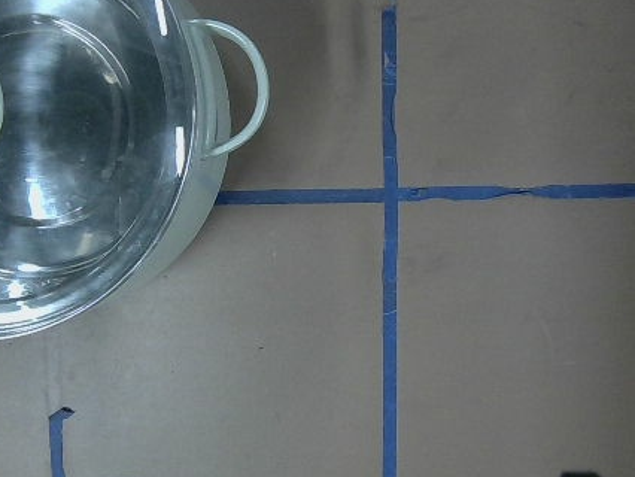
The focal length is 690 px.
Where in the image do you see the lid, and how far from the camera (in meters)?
[67, 169], 0.374 meters

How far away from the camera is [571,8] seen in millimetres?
468

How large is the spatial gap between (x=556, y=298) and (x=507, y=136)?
0.393ft

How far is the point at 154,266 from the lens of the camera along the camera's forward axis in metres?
0.382

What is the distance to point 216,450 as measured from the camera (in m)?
0.503

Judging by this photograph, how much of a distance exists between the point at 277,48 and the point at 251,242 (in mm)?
135

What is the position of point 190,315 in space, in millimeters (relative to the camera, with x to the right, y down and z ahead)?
(-91, 55, 492)

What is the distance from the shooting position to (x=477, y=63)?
472 mm

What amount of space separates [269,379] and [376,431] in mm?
87

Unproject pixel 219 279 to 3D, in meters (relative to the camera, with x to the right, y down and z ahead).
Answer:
(-0.070, 0.029, 0.489)

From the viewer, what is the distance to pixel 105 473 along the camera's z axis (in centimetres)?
50.5

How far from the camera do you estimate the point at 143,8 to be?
0.349 metres

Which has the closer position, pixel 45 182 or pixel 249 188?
pixel 45 182

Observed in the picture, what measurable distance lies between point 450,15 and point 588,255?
19.2 centimetres

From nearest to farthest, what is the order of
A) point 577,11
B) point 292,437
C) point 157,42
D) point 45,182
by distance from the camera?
1. point 157,42
2. point 45,182
3. point 577,11
4. point 292,437

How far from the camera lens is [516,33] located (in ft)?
1.542

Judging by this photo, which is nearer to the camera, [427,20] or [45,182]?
[45,182]

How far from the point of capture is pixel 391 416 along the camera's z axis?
1.642 ft
